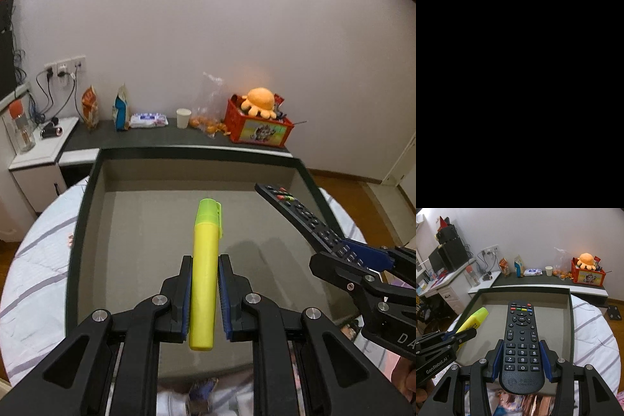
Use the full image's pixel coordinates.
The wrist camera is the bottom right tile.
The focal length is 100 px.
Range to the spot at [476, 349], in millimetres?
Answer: Estimated at 225 mm.
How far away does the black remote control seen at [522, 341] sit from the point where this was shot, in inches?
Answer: About 4.3 in from the camera.
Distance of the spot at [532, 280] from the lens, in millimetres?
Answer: Roughly 943 mm.
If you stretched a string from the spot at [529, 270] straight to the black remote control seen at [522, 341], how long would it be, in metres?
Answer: roughly 1.058 m
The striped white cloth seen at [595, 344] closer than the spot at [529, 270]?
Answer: Yes.
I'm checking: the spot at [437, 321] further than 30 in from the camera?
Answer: Yes.
